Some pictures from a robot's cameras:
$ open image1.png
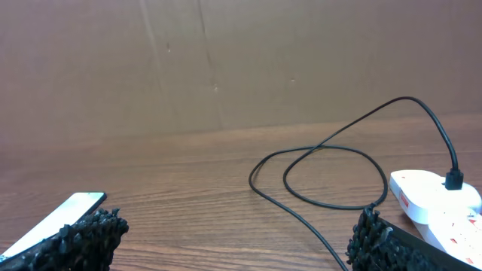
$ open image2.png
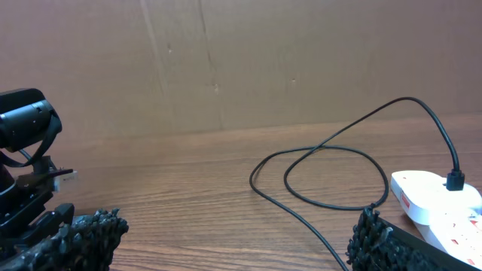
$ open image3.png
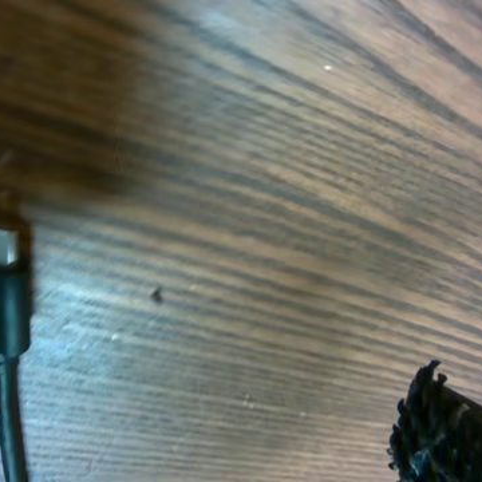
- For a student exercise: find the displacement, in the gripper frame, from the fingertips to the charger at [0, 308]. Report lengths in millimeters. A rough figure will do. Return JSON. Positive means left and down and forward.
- {"left_mm": 39, "down_mm": -23, "forward_mm": 0}
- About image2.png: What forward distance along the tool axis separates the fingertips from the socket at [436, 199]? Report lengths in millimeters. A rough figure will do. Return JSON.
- {"value_mm": 137}
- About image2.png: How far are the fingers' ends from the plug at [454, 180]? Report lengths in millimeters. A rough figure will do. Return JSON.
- {"value_mm": 298}
